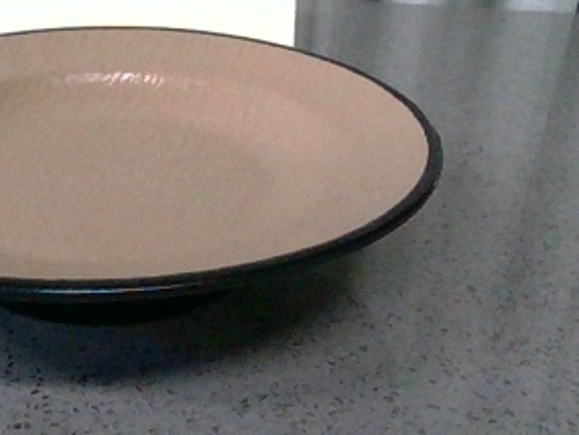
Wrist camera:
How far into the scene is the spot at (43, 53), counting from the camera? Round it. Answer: 34 centimeters
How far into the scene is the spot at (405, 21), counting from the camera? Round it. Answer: 65 centimeters
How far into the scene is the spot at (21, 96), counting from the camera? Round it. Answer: 33 centimeters
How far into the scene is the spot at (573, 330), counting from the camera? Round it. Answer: 27 centimeters
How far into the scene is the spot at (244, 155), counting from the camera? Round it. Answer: 31 centimeters
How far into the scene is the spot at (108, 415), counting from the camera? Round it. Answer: 21 centimeters
